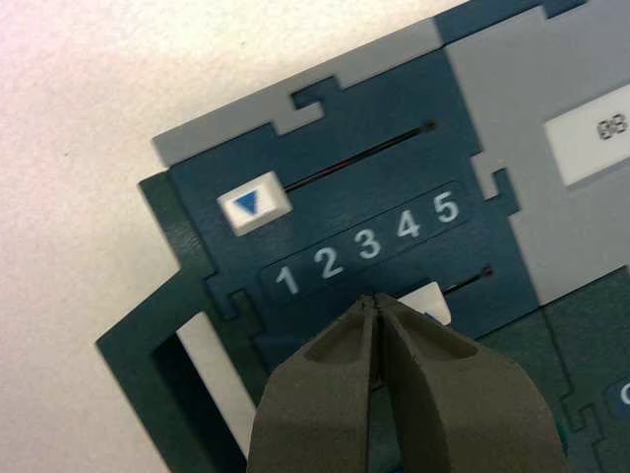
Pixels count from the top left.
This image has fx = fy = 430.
Estimate depth: the bottom slider at [426, 299]. Answer in centimetres. Round it.
15 cm
Estimate depth: the small display at [611, 125]. Answer in centimetres. Round it.
14 cm
Estimate depth: the spot at [347, 417]. Answer in centimetres. Round it.
7 cm
